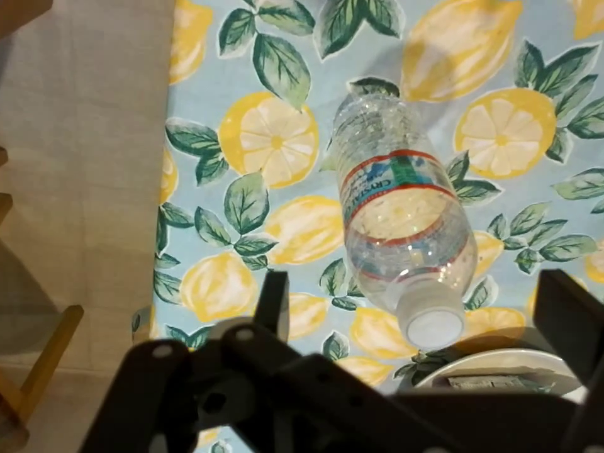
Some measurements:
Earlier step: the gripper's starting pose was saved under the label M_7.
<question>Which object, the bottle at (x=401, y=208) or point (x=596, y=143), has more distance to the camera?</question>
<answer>Point (x=596, y=143)</answer>
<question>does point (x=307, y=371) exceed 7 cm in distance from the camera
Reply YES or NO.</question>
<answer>YES</answer>
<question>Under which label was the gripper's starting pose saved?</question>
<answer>Label M_7</answer>
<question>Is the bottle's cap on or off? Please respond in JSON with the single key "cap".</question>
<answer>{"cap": "on"}</answer>
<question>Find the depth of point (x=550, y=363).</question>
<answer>Roughly 48.2 cm</answer>
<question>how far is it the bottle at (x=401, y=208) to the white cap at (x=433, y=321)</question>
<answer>Roughly 5.4 cm</answer>
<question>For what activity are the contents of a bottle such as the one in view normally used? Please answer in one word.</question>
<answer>Drinking</answer>
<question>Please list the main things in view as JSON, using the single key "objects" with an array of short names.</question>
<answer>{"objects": ["clear plastic bottle", "lemon-patterned tablecloth", "round white container", "black gripper", "tiled floor", "wooden furniture legs"]}</answer>
